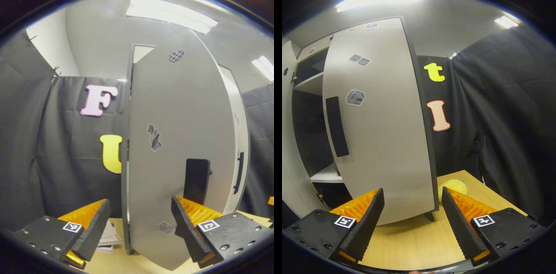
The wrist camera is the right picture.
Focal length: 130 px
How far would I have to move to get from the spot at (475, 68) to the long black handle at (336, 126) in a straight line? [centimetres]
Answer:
I get 115.4 centimetres.
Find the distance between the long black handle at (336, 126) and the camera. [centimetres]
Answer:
21.7 centimetres from the camera.
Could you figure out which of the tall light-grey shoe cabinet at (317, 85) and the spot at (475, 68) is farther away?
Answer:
The spot at (475, 68), it's more distant.
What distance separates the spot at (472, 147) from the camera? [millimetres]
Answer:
Looks like 1030 millimetres.
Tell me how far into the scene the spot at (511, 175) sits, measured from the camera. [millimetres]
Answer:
Roughly 655 millimetres from the viewpoint.
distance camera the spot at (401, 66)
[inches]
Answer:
Roughly 10.8 inches.
